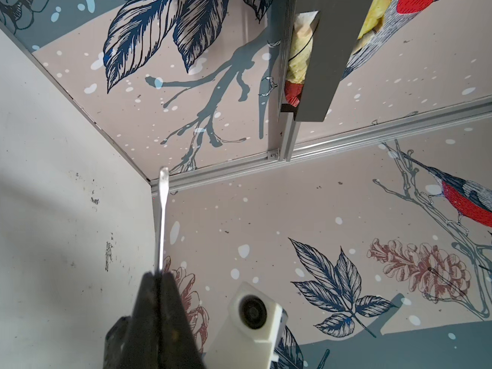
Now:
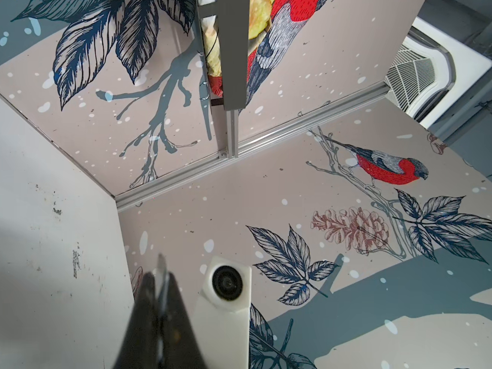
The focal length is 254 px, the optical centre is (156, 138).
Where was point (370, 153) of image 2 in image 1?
[461, 183]
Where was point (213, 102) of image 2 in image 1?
[283, 108]
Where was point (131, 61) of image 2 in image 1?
[189, 47]
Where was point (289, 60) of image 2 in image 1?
[379, 60]
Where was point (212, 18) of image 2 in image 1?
[312, 14]
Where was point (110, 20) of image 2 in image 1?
out of view
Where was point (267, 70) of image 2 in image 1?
[348, 69]
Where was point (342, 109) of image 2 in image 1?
[432, 124]
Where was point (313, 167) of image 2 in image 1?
[381, 187]
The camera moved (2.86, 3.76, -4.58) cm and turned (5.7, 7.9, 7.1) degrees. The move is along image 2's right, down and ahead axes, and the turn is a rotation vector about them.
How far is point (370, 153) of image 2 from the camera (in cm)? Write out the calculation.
Same point in image 1: (461, 183)
Lens distortion: small
With the camera's turn undone = (461, 183) rotated by (-5.7, -7.9, -7.1) degrees = (395, 170)
Disparity in x = 395 - 370 = 25 px
Pixels from centre = 395 - 156 = 239 px
Depth = (focal length * move right - pixels from centre * move ahead) / disparity = (254 * 2.86 - 239 * (-4.58)) / 25 = (726.44 - (-1094.62)) / 25 = 1821.06 / 25 = 72.8 cm
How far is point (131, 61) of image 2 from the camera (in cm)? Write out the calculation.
Same point in image 1: (189, 47)
Lens distortion: small, but non-square pixels can throw off triangulation
Depth by eye ~ 51.1 cm
